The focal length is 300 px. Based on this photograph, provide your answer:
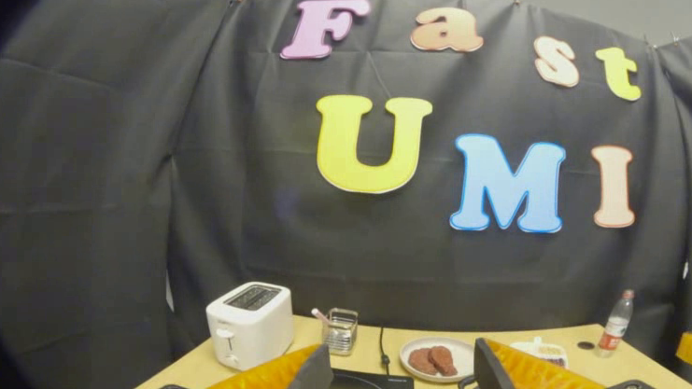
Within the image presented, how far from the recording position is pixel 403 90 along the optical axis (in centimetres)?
90.8

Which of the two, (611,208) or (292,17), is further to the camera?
(292,17)

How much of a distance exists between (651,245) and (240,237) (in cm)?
162.4

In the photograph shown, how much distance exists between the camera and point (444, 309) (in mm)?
884

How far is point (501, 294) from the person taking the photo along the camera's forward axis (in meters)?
0.852

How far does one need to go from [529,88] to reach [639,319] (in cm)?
123.4

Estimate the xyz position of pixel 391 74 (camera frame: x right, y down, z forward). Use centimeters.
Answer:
(13.7, -45.8, 91.5)

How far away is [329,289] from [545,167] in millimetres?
868

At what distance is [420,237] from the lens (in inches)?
35.35

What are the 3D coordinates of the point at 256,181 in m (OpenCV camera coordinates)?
(-0.306, -0.051, 0.982)

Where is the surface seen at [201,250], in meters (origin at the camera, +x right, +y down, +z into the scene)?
(-0.557, 0.229, 1.020)

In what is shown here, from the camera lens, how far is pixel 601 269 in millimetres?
781

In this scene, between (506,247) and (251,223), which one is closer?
(506,247)

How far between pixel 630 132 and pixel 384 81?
102.0 centimetres

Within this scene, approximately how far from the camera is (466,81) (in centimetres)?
87.5

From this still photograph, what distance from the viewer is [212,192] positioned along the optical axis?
101.0 centimetres

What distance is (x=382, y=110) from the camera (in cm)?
91.9

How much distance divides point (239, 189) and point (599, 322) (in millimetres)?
1492

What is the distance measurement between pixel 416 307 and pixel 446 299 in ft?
0.350

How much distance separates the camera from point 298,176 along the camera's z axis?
3.145 feet

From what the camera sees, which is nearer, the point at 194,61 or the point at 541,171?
the point at 541,171
